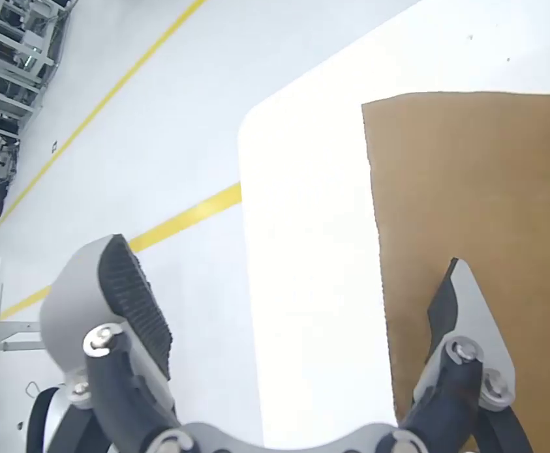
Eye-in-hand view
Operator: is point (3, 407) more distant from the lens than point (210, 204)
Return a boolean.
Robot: True
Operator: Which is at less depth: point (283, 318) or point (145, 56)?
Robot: point (283, 318)
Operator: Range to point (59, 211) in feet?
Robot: 9.3
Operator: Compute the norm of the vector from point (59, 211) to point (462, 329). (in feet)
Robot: 11.1
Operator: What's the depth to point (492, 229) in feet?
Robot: 0.4
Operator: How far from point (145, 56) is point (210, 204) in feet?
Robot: 5.0
